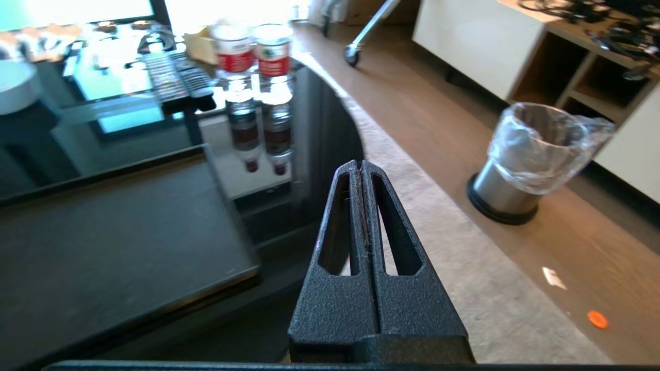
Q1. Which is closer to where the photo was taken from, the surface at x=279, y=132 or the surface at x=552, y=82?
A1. The surface at x=279, y=132, it seems.

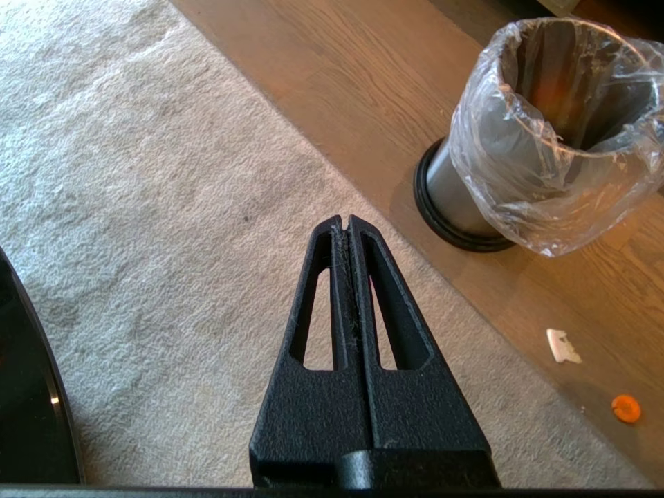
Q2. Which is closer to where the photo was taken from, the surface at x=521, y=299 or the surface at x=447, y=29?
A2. The surface at x=521, y=299, it seems.

